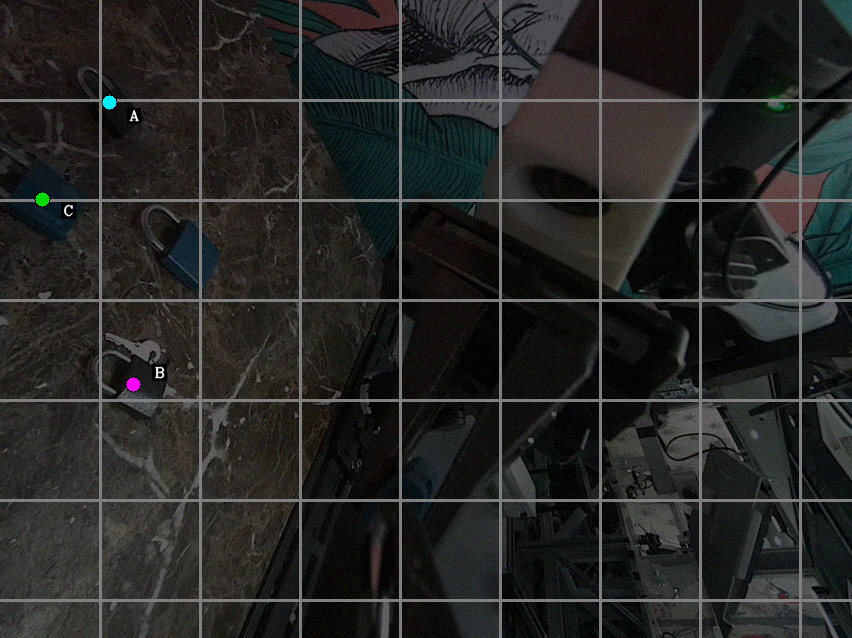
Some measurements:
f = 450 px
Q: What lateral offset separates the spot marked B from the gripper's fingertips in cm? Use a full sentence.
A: The horizontal offset in the image from the tool tip to the spot marked B is 15.6 cm to the left.
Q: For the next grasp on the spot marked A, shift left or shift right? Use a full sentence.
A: Measured against the claw, the spot marked A lies left.
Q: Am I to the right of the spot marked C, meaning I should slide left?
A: Yes.
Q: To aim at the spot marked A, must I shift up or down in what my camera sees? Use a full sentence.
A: To be aimed dead at the spot marked A, I should move in my camera view up.
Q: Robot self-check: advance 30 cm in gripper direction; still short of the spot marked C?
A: No.
